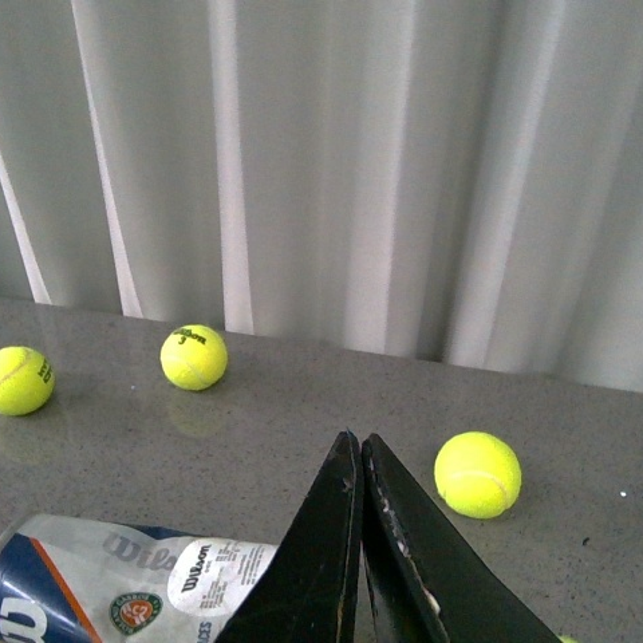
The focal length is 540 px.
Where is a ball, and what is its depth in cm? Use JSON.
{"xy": [477, 472], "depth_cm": 40.9}
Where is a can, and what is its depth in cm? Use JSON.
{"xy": [102, 588], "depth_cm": 27.0}
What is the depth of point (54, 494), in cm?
45.0
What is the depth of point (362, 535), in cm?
9.1
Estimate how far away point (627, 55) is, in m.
0.456
